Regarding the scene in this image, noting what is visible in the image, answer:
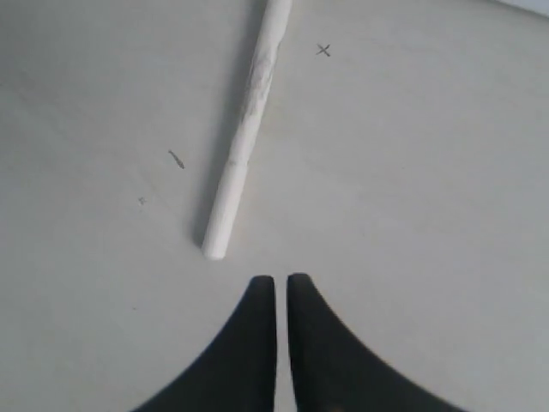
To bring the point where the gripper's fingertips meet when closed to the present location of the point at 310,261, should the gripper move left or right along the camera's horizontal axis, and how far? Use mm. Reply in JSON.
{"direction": "right", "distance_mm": 20}

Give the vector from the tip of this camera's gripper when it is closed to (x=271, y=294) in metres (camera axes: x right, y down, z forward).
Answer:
(-0.002, -0.008, -0.017)

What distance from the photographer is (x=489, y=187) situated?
227 mm

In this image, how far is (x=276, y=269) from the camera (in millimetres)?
242

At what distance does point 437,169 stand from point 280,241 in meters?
0.095

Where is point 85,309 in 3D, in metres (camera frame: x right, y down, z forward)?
(-0.114, 0.073, 0.260)

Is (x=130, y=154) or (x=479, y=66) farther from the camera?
(x=130, y=154)

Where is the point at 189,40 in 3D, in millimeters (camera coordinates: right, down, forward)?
(-51, -91, 260)

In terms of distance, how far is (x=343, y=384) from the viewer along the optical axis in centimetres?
6.7

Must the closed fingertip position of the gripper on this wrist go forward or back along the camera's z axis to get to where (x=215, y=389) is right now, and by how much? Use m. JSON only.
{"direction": "back", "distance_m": 0.054}

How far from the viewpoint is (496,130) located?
228 mm

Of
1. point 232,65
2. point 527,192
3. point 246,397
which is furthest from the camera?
point 232,65

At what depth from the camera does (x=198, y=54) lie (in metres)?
0.259

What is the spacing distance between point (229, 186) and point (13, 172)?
0.471 ft

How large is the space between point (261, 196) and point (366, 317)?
8.9cm

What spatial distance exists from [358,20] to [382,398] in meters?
0.224

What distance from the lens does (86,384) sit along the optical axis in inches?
10.11

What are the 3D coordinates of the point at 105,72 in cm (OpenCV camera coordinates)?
(-10.6, -7.4, 26.8)

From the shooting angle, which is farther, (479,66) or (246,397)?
(479,66)

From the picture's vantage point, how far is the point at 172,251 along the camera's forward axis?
0.253 m

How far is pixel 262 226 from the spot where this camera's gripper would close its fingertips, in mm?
126

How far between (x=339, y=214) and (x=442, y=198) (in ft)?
0.182

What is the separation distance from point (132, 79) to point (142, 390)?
0.615ft

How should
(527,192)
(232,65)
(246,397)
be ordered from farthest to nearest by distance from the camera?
(232,65) → (527,192) → (246,397)

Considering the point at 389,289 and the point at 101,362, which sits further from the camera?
the point at 101,362

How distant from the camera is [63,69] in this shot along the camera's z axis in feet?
0.896

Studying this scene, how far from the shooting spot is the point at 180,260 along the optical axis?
0.252 m
